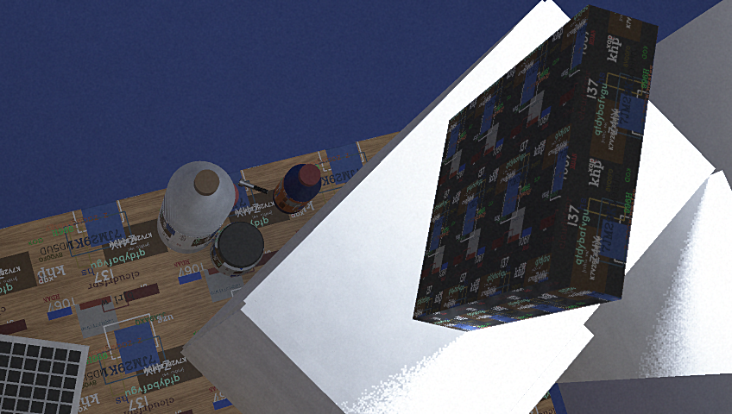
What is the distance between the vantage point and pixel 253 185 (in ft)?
5.175

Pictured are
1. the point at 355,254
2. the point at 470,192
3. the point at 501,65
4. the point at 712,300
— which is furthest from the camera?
the point at 712,300

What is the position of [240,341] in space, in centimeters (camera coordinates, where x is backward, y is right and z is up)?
(-99.6, -12.1, -13.0)

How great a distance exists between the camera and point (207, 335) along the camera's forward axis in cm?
114.1

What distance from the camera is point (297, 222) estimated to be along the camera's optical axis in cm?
159.3

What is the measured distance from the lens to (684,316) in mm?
1131

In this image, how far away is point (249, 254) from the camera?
1.468m

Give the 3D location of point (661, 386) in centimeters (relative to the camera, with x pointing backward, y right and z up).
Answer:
(-188.4, 54.1, -32.9)

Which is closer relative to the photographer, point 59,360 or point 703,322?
point 703,322

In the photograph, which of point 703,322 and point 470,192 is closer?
point 470,192

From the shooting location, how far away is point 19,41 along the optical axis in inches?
84.64

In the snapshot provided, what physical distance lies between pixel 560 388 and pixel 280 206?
1006 millimetres

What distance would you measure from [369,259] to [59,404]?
2.410ft

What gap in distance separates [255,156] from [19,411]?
92.3 centimetres

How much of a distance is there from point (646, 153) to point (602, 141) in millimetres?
351

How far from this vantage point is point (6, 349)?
143.8 centimetres

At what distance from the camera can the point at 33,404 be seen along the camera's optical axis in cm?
143.4
